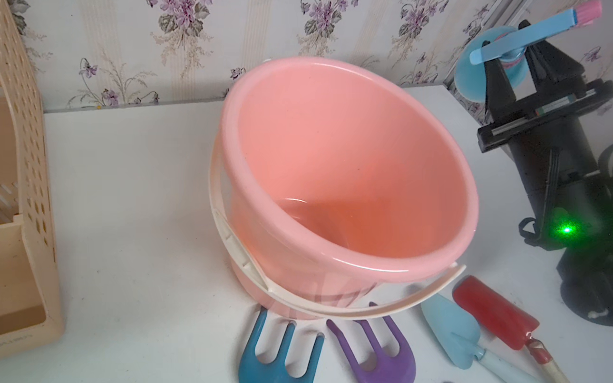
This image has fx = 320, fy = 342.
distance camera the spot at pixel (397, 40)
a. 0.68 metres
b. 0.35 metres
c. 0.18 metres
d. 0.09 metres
a.
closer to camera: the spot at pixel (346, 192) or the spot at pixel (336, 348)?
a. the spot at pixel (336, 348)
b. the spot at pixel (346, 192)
a.
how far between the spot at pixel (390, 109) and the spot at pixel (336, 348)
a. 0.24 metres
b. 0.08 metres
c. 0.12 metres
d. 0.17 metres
a.
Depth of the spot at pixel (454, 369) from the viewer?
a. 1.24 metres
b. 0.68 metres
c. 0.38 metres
c.
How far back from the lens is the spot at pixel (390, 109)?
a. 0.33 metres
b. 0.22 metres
a.
